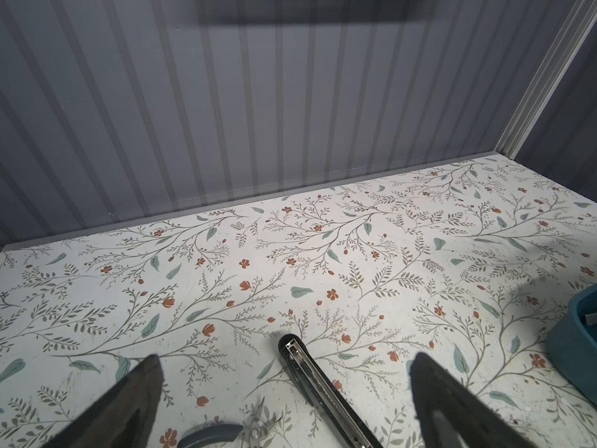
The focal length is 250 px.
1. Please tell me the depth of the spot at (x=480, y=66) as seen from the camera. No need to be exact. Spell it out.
twenty-two inches
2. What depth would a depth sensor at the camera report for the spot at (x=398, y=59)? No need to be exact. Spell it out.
nineteen inches
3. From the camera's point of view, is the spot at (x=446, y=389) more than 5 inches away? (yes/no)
no
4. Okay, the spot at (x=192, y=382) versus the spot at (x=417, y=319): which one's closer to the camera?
the spot at (x=192, y=382)
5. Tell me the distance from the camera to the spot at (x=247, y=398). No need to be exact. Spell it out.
ten inches
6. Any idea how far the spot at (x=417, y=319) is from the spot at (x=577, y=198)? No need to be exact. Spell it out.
twenty inches
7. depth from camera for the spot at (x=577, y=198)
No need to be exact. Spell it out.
twenty-two inches
